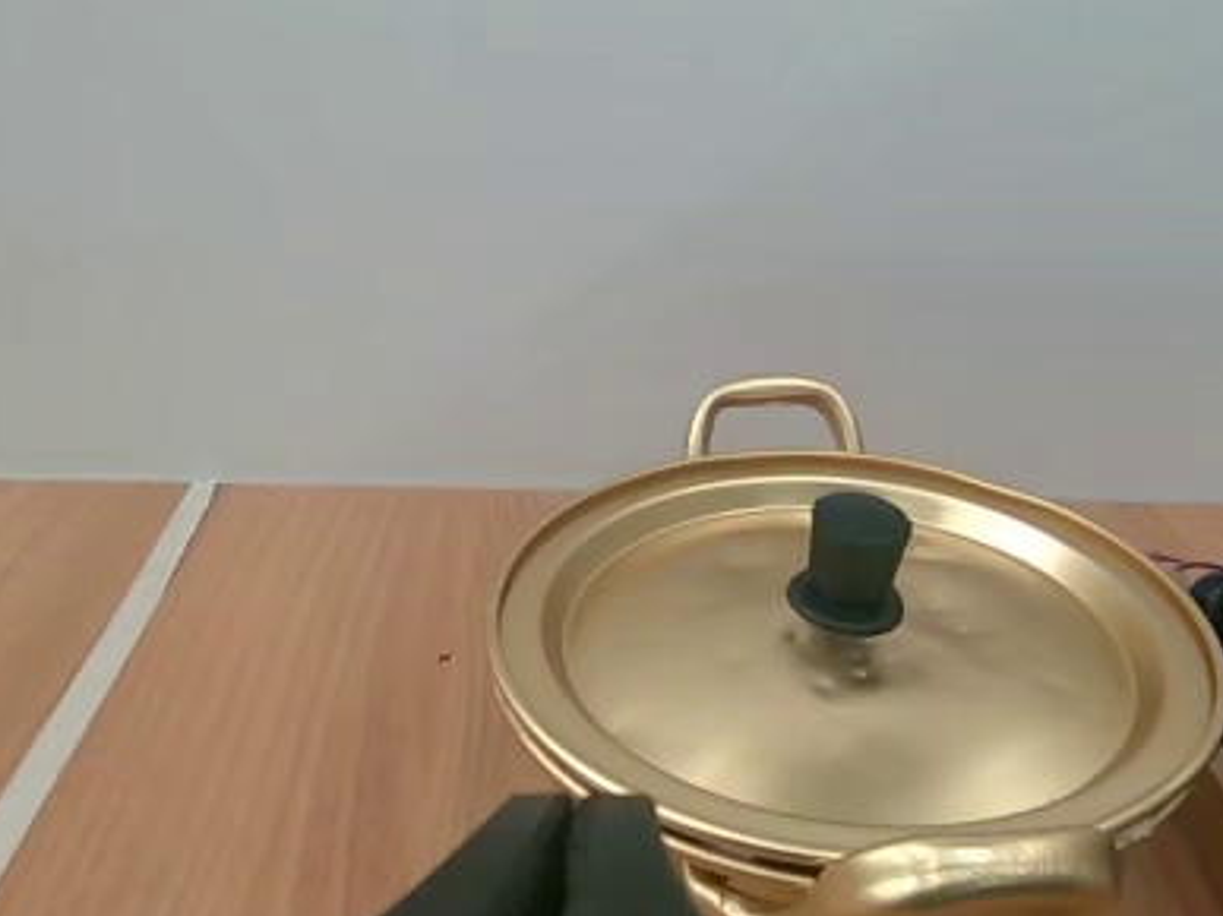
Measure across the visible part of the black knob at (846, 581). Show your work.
Actual size ~ 3.2 cm
Opposite edges: (842, 632), (854, 493)
Size in pixels = sqrt((854 - 842)**2 + (632 - 493)**2) = 140 px
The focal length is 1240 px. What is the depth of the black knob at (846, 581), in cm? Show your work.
Distance from the camera = focal length * actual size / size in pixels = 1240 * 3.2 / 140 = 28.3 cm
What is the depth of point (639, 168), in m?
0.43
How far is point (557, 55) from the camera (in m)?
0.41
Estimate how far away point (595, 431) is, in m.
0.48
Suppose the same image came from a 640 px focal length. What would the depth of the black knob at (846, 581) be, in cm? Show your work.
Distance from the camera = focal length * actual size / size in pixels = 640 * 3.2 / 140 = 14.6 cm
